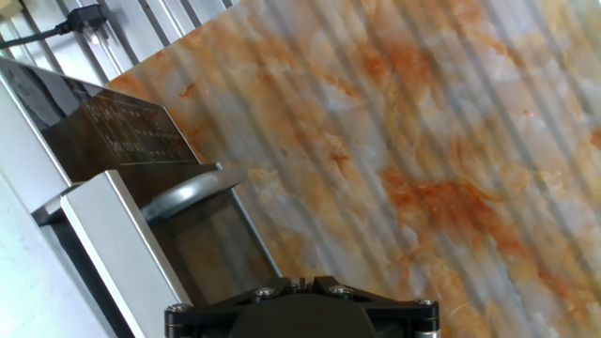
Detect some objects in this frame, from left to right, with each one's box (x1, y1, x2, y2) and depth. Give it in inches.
silver microwave oven: [0, 58, 279, 337], 8.6 in
black power plug: [0, 5, 107, 49], 17.3 in

